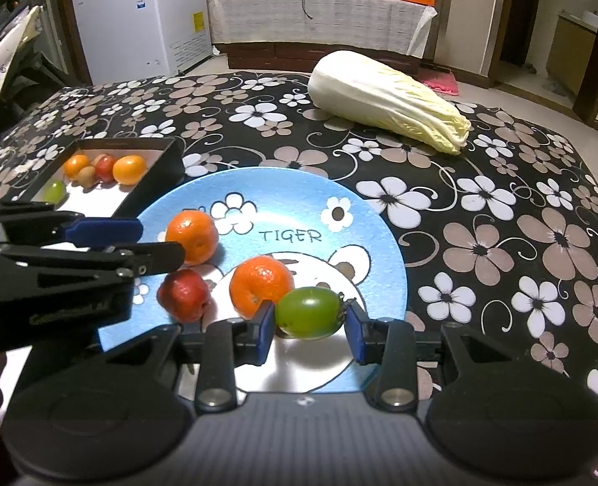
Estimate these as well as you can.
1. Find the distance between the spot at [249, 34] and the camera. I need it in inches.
About 59.1 inches.
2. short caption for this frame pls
Gripper at a green fruit over a blue plate
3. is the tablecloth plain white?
No, it's black with a flower pattern.
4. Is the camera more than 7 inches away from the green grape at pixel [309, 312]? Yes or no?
No.
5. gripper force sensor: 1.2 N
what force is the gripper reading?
1.2 N
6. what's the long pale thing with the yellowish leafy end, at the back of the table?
It's a napa cabbage.
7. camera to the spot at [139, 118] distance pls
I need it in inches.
About 16.2 inches.
